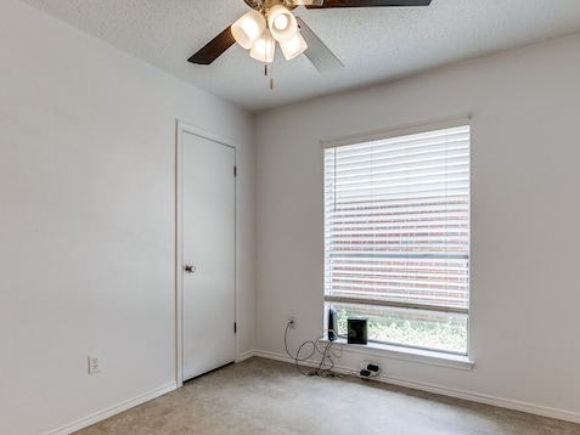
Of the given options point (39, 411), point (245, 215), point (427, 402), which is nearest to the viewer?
point (39, 411)

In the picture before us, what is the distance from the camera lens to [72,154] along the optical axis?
2390mm

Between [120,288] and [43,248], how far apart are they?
576mm

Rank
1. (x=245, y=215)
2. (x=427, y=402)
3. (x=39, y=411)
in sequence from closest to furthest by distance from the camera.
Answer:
(x=39, y=411), (x=427, y=402), (x=245, y=215)

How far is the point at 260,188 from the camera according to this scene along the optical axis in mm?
3881

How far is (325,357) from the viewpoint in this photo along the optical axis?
3.34 m

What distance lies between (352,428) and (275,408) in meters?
0.57

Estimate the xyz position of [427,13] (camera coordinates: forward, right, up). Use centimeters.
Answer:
(220, 82, 120)

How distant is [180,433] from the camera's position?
2231 mm

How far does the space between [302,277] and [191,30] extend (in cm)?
224

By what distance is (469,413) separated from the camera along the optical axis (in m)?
2.42

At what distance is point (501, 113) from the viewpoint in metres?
2.62

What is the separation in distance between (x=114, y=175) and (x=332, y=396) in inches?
89.0

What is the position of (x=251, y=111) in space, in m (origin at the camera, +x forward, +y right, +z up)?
(3.88, -0.40, 1.10)

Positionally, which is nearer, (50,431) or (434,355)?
(50,431)

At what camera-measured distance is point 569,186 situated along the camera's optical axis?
236 centimetres

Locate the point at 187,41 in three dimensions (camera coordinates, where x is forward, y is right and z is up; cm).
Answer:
(255, -69, 118)

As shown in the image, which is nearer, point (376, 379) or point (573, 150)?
point (573, 150)

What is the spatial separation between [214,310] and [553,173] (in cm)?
289

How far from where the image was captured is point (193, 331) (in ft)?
10.4

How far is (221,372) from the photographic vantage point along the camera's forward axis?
3294 mm

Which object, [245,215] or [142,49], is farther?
[245,215]

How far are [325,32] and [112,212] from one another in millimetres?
1870
